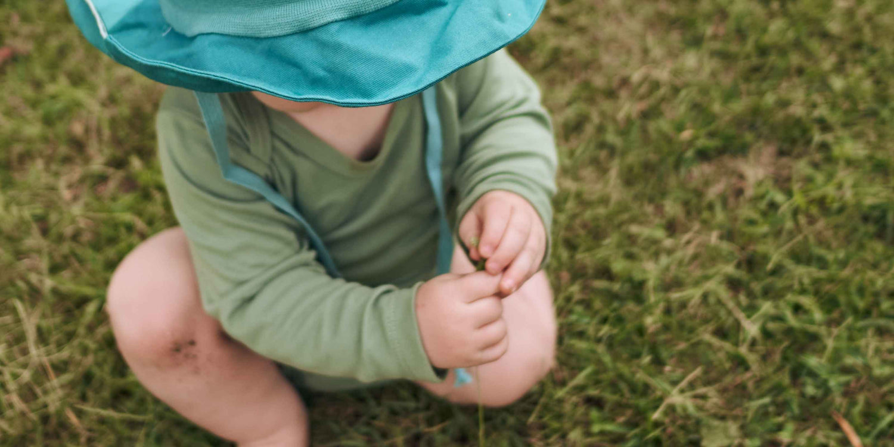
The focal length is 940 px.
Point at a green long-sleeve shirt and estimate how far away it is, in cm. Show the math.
Position in the image: (344, 217)
Endpoints: (199, 276), (551, 132)
Size in pixels = √((551 − 199)² + (276 − 132)²) = 380 px
Real size ≈ 24.0 cm
Depth = focal length × real size ÷ size in pixels = 940 × 24.0 ÷ 380 = 59.4 cm
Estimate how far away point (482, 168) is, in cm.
65.0
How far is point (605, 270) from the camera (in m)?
0.780
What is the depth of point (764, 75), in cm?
90.7
